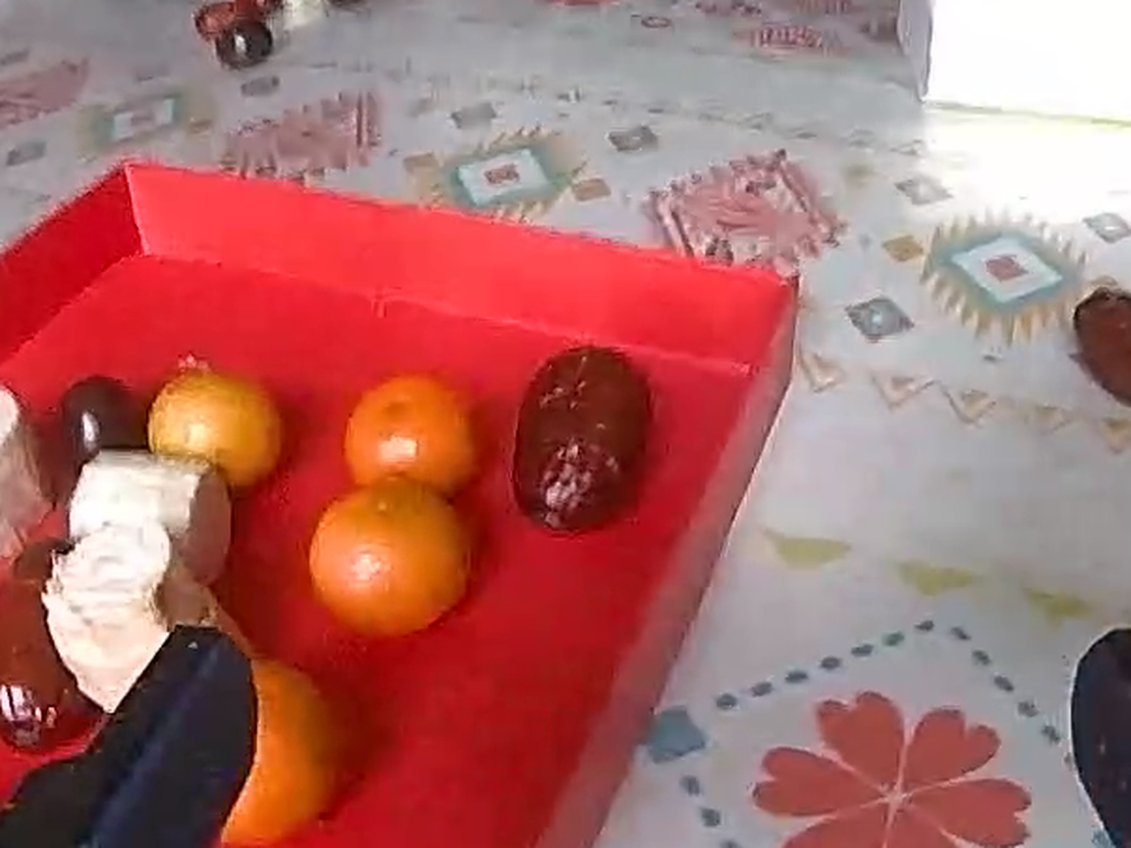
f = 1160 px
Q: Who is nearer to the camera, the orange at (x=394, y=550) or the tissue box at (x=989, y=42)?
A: It looks like the orange is nearer.
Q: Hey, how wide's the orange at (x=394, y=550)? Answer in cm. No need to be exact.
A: I'd say 3 centimetres.
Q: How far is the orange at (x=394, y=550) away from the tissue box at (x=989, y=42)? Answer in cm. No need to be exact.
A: I get 33 centimetres.
